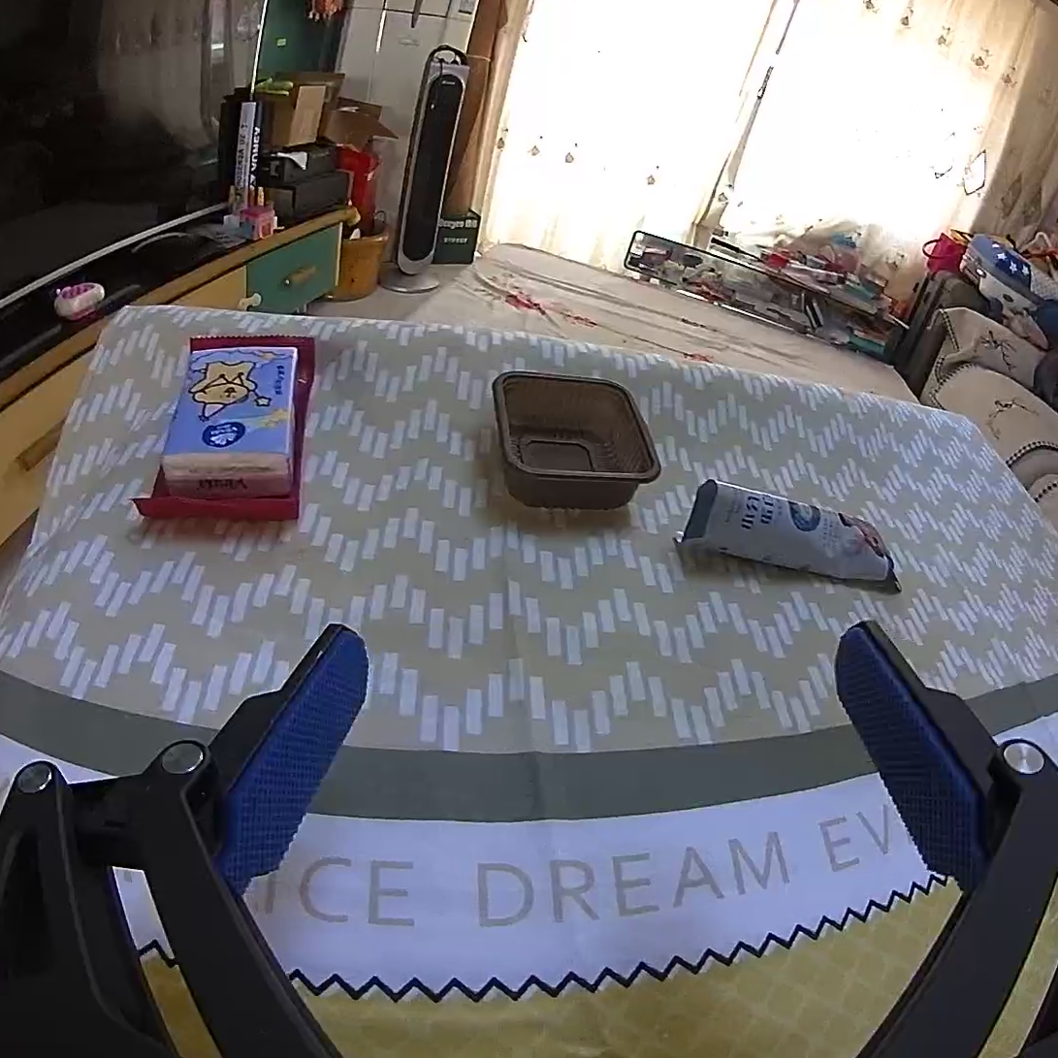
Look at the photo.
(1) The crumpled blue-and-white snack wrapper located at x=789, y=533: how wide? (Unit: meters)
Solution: Approximately 0.031m
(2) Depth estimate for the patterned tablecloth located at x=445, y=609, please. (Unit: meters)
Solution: Approximately 0.201m
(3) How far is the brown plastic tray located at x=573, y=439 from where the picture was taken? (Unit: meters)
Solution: Approximately 0.291m
